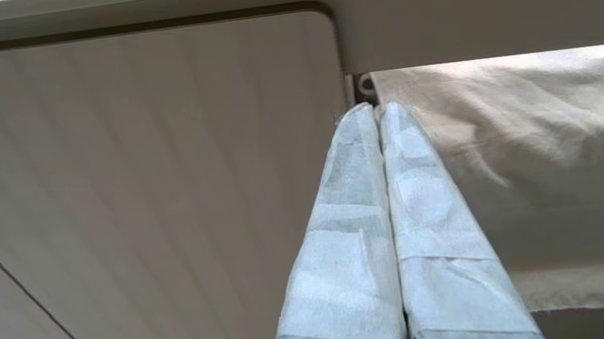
(1) what depth is the point at (146, 285) at
[A] 958 mm
[B] 619 mm
[C] 2293 mm
[D] 1482 mm
Solution: B
(2) Find the depth of the point at (564, 97).
[A] 648 mm
[B] 967 mm
Solution: A
(3) Depth reading at the point at (60, 169)?
[A] 903 mm
[B] 485 mm
Solution: B
(4) Report the depth value at the point at (21, 211).
[A] 531 mm
[B] 946 mm
Solution: A
(5) Is the point at (264, 57) set back farther from the camera than the point at (603, 321)?
[A] No
[B] Yes
Solution: A
(6) What's the distance from my viewpoint to the point at (152, 149)?
[A] 189 mm
[B] 727 mm
[C] 464 mm
[D] 296 mm
Solution: C
